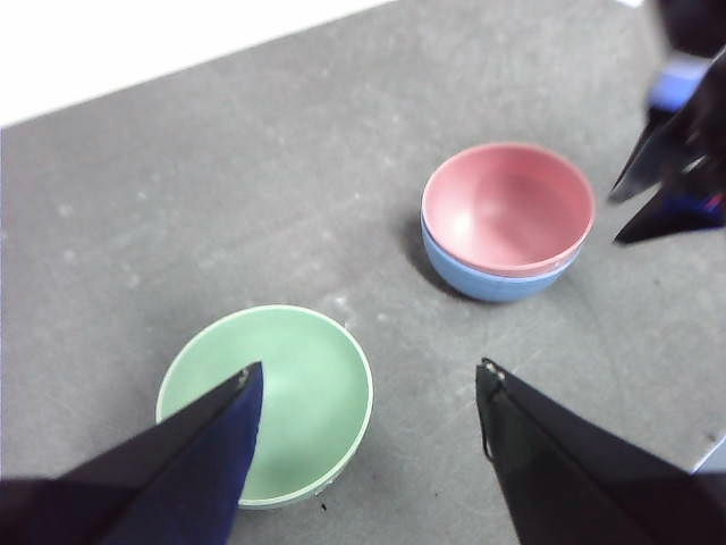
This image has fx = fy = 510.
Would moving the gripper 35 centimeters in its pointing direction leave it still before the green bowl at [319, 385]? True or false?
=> false
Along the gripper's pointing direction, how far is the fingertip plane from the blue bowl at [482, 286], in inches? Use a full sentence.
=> Only counting the approach direction, the blue bowl at [482, 286] is forward of the fingertip plane by 12.3 inches.
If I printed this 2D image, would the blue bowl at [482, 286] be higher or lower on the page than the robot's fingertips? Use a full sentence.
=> In the 2D image, the blue bowl at [482, 286] appears higher than the robot's fingertips.
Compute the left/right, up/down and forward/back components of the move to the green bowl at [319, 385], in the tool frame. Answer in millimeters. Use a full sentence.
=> In the end effector's own frame, reaching the green bowl at [319, 385] takes a move of 43 millimeters left, 163 millimeters down and 250 millimeters forward.
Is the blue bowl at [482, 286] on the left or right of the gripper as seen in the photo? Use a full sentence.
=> To reach the blue bowl at [482, 286], the hand has to go right.
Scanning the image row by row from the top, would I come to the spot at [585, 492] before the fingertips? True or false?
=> False.
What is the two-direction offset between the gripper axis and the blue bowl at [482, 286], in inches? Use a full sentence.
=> Aligning the claw with the blue bowl at [482, 286] in gripper coordinates takes 3.9 inches right and 4.0 inches down.
